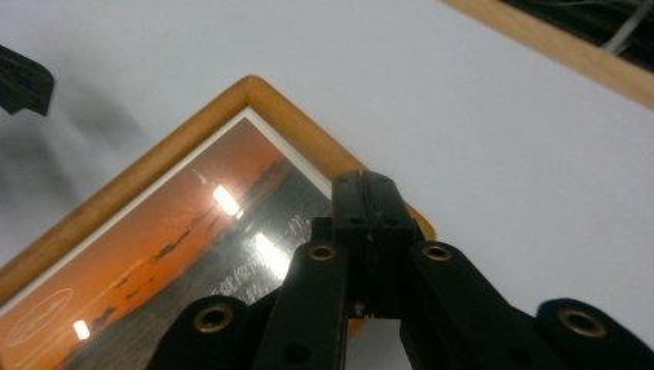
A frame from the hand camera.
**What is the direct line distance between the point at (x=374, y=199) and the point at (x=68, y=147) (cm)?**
21.9 centimeters

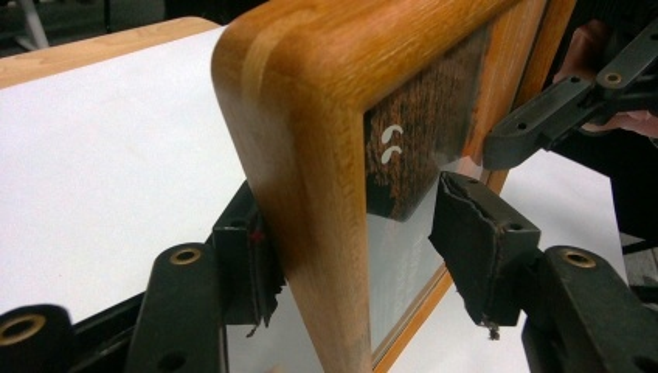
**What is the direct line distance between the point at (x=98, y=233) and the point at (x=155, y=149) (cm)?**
8.3 centimeters

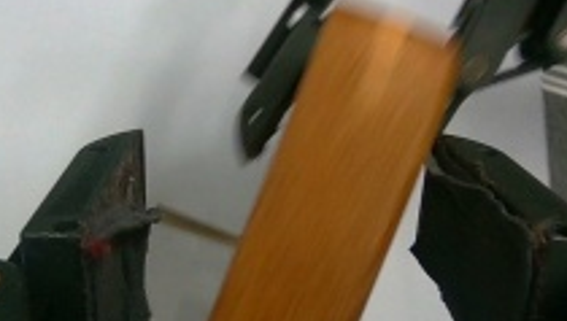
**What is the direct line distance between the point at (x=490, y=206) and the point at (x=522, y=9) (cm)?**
7.9 centimeters

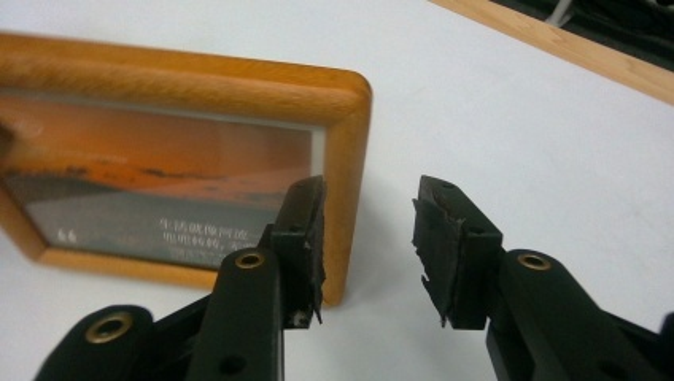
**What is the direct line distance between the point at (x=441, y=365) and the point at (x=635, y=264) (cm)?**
13.7 centimeters

